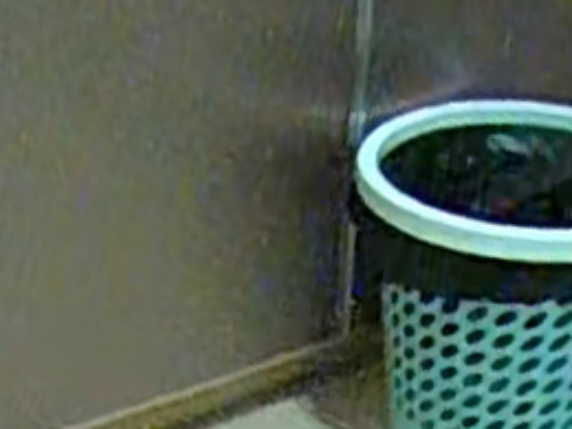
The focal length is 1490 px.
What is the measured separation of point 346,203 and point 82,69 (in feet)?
0.69

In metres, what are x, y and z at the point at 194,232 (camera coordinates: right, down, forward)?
(-0.072, 0.014, 1.186)

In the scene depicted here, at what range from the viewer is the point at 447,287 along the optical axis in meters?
1.10

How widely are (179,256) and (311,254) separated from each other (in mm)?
141

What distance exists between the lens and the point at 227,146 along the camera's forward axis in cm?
106.3

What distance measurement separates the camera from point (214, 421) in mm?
1283

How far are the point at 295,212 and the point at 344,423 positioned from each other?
254mm

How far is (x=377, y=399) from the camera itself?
1.24 m

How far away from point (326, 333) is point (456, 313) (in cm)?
13.5

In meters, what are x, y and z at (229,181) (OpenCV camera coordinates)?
(-0.041, -0.024, 1.096)

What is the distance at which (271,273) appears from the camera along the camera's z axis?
1185mm

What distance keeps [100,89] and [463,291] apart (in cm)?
30.5

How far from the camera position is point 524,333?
111.4 centimetres

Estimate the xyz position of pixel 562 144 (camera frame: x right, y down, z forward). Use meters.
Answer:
(0.239, -0.061, 1.285)

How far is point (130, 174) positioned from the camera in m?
1.21

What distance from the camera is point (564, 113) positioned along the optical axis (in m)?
1.24

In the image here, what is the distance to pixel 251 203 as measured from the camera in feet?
3.62
